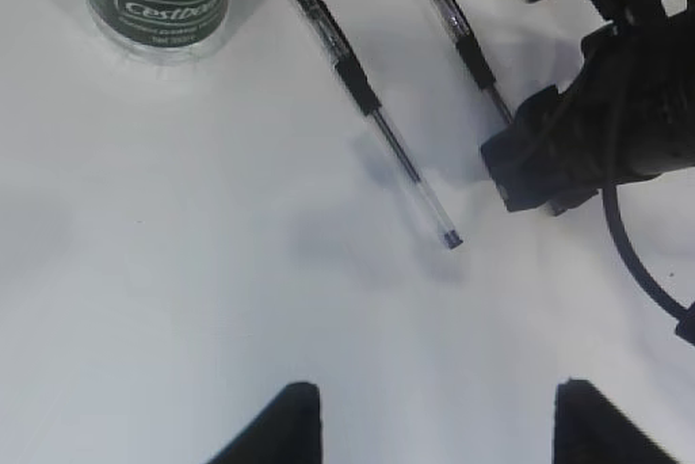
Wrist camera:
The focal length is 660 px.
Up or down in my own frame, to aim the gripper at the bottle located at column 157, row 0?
up
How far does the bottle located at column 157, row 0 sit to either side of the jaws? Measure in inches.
4.1 in to the left
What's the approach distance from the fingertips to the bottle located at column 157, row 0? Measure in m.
0.170 m
